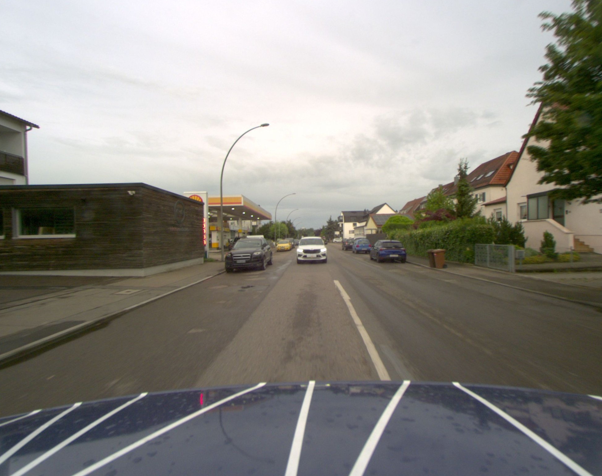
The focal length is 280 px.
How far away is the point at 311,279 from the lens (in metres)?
11.2

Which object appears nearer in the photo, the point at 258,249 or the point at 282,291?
the point at 282,291

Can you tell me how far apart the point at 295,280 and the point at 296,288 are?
1725 mm

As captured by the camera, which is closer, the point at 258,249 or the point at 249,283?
the point at 249,283

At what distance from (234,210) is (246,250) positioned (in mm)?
22368

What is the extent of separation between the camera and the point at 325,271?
1314cm

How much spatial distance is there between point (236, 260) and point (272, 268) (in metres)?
3.03

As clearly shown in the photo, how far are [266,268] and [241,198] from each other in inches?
599

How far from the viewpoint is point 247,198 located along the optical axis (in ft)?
101

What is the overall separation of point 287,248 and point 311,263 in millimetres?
18753

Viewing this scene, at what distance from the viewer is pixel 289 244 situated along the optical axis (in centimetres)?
3629

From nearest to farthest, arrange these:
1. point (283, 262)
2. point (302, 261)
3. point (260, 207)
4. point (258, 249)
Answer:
point (258, 249) → point (302, 261) → point (283, 262) → point (260, 207)

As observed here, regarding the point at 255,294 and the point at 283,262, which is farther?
the point at 283,262

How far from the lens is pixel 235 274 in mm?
14047

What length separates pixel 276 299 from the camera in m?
7.79

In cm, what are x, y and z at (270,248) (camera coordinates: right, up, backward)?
(-184, -67, -1731)

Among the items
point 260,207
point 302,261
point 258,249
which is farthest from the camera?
point 260,207

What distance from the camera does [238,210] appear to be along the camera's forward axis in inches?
1402

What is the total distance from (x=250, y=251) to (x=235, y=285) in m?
3.64

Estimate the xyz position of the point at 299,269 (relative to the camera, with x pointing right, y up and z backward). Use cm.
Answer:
(-8, -166, -1499)

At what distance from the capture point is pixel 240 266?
13.5 metres

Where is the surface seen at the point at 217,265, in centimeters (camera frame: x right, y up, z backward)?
(-516, -168, -1754)

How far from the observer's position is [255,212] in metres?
38.9
